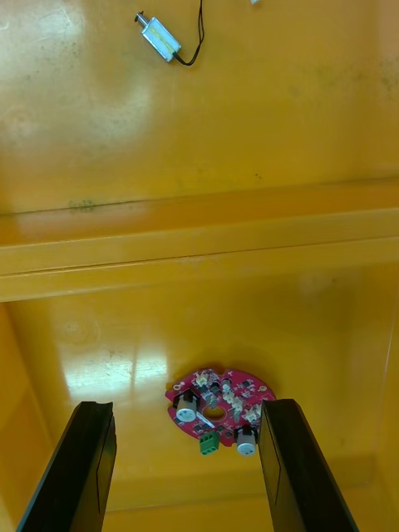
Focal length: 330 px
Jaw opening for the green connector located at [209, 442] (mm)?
That'd be about 17 mm.

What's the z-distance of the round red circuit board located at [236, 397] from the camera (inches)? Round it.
Maybe 10 in.

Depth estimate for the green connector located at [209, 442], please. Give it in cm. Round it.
The green connector located at [209, 442] sits about 28 cm away.

